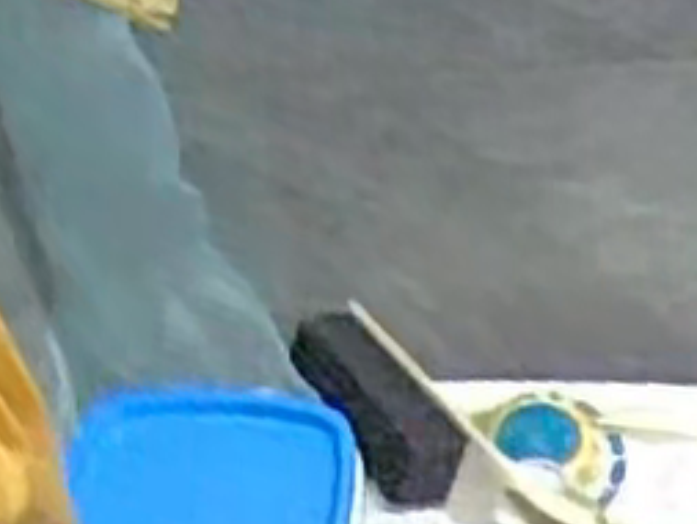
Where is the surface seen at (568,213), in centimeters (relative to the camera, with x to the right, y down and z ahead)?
(9.1, -2.0, 79.3)

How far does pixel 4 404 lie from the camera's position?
1.133ft

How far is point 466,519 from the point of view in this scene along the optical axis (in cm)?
72.0

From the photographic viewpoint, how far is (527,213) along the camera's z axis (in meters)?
0.792

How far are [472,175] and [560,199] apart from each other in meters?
0.040

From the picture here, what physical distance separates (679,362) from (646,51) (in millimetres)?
169

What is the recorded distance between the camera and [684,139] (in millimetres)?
758

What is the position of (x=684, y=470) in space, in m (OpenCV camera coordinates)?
(0.131, 0.082, 0.748)

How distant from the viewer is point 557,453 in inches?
29.29

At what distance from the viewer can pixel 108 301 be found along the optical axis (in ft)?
2.413

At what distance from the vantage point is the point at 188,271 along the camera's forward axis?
729 mm

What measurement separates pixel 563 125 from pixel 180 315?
166 mm

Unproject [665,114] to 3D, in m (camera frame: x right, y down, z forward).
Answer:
(0.124, -0.058, 0.751)

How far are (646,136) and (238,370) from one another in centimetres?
18.4

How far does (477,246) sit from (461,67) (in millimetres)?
96

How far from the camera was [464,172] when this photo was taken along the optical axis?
77.8cm

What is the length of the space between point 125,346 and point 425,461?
122mm

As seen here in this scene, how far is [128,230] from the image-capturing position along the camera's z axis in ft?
2.350
